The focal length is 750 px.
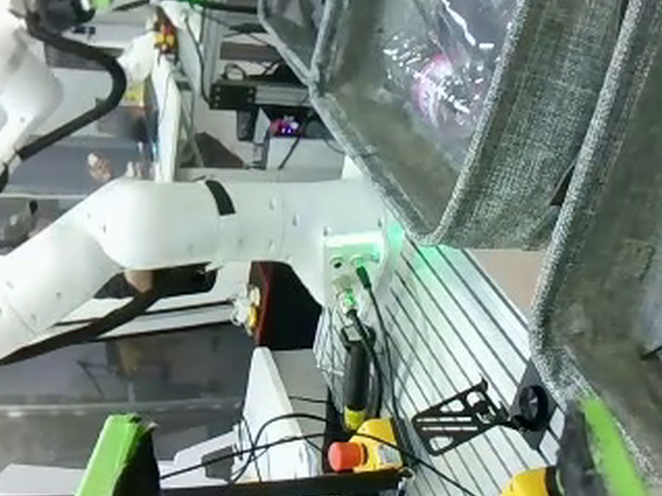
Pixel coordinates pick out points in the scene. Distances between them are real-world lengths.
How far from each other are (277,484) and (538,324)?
0.462 metres

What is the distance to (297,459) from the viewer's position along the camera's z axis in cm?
117.7

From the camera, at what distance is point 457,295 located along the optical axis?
87.3cm

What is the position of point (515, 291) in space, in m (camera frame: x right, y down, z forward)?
(0.133, 0.032, 0.530)

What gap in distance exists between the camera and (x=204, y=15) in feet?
7.778

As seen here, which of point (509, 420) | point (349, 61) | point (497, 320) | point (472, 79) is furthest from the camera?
point (497, 320)

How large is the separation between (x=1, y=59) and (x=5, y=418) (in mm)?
2920

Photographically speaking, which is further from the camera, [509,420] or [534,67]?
[509,420]

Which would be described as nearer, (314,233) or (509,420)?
(509,420)

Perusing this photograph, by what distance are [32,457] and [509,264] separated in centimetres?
339.5

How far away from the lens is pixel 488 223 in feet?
1.321

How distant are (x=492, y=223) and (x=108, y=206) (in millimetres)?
642

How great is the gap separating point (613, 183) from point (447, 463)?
1.986 feet

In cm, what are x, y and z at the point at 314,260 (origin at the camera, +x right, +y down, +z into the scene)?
(-2.3, 1.7, 104.9)

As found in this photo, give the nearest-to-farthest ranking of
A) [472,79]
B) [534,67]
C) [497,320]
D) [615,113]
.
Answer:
[615,113] → [534,67] → [472,79] → [497,320]

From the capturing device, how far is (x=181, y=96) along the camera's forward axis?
107.51 inches

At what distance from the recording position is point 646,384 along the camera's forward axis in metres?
0.361

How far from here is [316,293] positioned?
1.082 meters

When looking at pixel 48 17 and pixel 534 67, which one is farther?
pixel 48 17

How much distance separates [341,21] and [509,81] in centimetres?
28.7

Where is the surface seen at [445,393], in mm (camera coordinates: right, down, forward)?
(138, 176, 894)

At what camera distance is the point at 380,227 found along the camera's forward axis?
104.1 cm

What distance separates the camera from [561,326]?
1.207ft
